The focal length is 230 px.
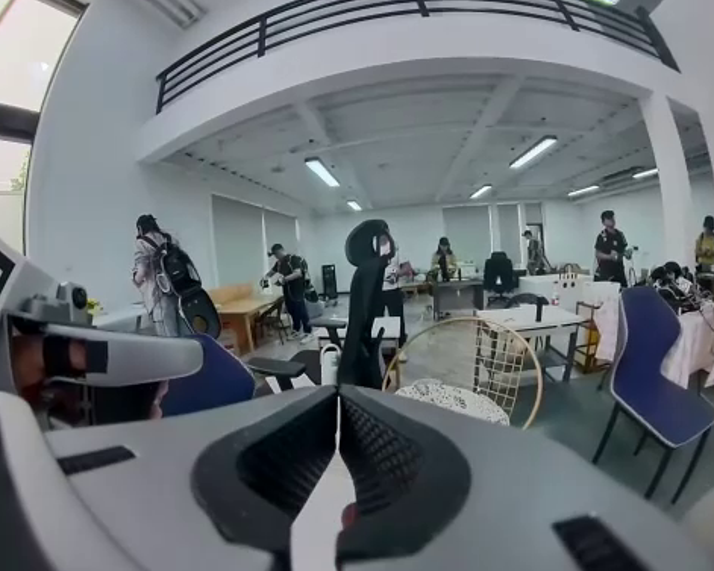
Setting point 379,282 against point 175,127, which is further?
point 175,127

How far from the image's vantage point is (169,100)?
1.750 meters

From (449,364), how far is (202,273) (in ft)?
11.331

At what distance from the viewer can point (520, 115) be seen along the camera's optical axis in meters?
2.110

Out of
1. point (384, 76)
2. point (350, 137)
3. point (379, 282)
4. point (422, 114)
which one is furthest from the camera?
point (350, 137)

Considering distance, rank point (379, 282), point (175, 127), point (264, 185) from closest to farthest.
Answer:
point (379, 282) < point (175, 127) < point (264, 185)

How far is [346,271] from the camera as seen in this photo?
16.034 feet

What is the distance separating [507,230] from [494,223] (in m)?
0.325

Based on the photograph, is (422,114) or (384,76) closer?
(384,76)

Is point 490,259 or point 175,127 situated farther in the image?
point 490,259

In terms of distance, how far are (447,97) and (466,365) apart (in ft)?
9.392

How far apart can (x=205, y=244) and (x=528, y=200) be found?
6.348 meters

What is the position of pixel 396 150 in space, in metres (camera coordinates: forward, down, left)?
(3.230, -2.089, -0.633)

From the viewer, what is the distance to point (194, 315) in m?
1.557

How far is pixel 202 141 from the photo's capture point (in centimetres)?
220.8

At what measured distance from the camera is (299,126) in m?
2.299

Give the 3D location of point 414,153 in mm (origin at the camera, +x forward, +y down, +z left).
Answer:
(3348, -2119, -952)

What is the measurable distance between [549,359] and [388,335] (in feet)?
4.216

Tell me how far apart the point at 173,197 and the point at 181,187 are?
211 millimetres

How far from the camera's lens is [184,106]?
1.528 meters

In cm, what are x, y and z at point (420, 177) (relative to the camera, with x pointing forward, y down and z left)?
(442.6, -222.4, -134.2)

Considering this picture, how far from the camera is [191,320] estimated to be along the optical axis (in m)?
1.504

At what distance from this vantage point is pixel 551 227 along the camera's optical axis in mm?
4209
